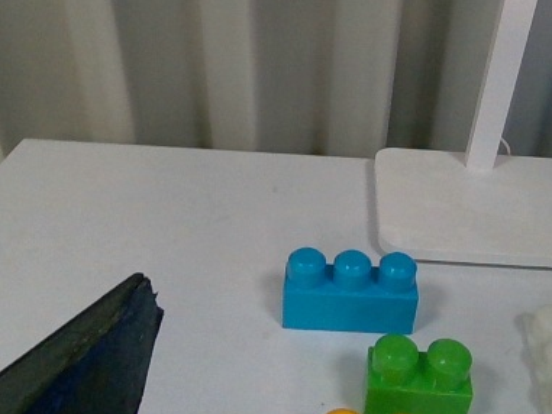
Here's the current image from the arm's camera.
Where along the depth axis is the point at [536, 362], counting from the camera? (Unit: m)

0.399 m

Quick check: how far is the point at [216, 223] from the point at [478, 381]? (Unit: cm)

27.3 cm

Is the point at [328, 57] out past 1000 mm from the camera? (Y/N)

N

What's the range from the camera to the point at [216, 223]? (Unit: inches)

21.7 in

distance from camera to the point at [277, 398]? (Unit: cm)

38.6 cm

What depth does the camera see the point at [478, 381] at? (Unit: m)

0.391 m

